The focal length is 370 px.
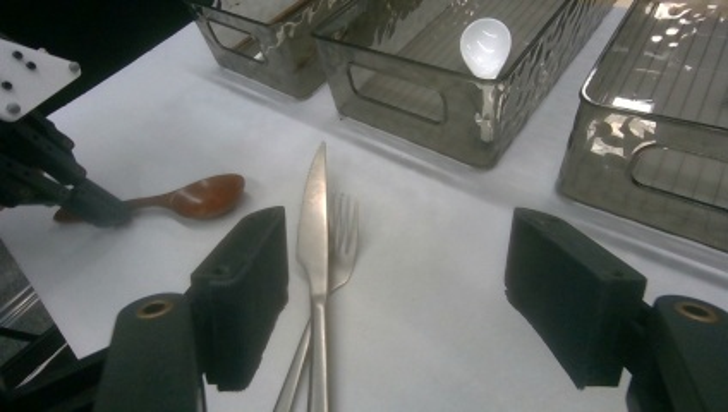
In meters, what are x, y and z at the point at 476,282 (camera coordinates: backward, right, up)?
(-0.221, 0.067, -0.045)

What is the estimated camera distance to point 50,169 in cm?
26.9

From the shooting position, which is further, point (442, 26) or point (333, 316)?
point (442, 26)

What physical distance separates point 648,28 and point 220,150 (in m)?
0.391

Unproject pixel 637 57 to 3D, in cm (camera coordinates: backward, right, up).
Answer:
(-30.3, 22.4, 12.2)

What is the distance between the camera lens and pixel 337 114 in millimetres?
338

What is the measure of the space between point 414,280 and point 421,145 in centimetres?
11.1

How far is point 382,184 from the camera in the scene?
0.916 ft

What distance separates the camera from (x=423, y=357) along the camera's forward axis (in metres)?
0.202

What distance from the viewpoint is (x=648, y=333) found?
0.064 metres

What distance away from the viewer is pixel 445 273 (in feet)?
0.748

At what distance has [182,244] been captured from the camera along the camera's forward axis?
28.3 centimetres

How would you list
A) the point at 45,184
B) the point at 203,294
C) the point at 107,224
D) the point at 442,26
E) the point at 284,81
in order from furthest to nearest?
the point at 442,26, the point at 284,81, the point at 107,224, the point at 45,184, the point at 203,294

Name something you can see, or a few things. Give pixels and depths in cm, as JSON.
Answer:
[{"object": "knife", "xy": [313, 232], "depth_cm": 24.5}]

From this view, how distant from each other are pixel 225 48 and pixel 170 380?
398mm

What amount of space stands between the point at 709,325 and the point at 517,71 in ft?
0.620

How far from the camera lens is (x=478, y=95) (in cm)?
21.6

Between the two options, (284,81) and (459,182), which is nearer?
(459,182)
